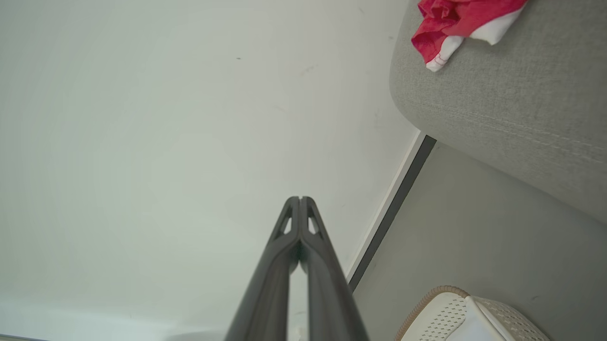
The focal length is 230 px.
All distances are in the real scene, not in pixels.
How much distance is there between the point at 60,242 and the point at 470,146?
3.607 feet

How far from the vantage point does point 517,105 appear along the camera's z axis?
0.548 ft

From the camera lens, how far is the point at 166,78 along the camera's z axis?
0.547m

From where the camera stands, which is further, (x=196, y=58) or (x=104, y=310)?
(x=104, y=310)

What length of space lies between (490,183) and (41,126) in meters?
1.112

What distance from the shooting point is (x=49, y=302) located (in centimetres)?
82.0

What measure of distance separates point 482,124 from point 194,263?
0.865 metres

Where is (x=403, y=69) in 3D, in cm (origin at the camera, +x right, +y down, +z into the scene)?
(14.3, -16.8, 31.8)

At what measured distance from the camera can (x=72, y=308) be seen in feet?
2.768

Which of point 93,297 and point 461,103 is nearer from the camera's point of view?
point 461,103

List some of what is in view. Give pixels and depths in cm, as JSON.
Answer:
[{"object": "seat", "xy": [502, 95], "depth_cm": 17.7}, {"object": "basket", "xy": [441, 312], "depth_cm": 42.8}, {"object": "clothing", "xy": [455, 23], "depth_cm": 19.2}, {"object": "floor", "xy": [474, 222], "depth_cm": 52.7}]

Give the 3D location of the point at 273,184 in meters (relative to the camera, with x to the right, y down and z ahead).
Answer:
(-0.083, -0.014, 0.695)

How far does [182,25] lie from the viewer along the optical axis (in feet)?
1.647

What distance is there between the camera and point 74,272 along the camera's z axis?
77.4 centimetres

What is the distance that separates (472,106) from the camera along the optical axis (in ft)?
0.690

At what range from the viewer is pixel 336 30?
0.532 meters

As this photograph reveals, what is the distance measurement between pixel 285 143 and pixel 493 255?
552 millimetres

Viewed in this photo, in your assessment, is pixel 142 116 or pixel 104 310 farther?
pixel 104 310
